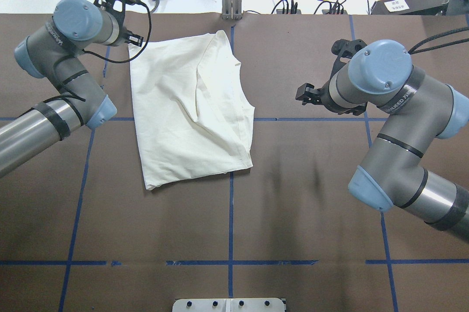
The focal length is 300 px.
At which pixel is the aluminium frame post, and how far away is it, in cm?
(231, 9), 99.0 cm
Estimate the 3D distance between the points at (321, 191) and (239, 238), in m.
0.256
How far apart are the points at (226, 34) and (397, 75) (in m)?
0.686
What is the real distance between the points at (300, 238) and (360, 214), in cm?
17.3
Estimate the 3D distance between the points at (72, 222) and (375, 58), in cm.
78.6
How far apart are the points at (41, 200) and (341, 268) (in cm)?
79.5
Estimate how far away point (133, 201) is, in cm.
80.9
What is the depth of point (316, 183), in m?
0.831
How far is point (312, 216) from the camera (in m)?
0.798
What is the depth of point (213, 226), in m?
0.789
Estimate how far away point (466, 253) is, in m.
0.772
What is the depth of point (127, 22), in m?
1.016
